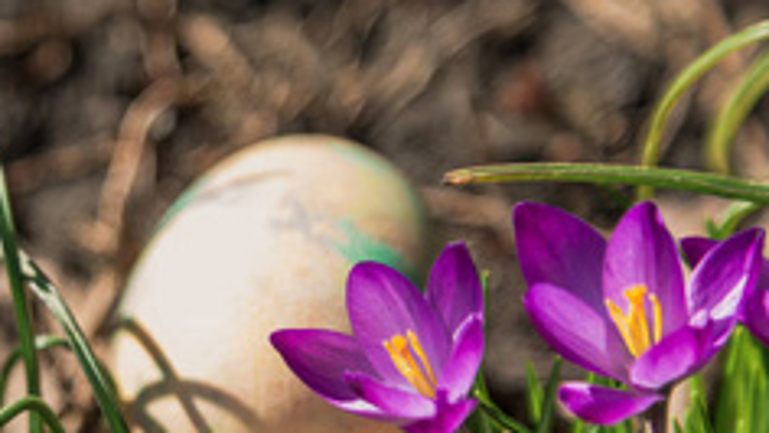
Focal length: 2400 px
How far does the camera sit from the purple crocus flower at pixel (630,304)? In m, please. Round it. 0.29m
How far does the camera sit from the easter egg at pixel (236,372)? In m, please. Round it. 0.33m
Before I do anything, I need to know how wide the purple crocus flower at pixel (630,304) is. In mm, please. 27mm
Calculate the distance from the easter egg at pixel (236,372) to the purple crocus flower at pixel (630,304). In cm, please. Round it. 6cm
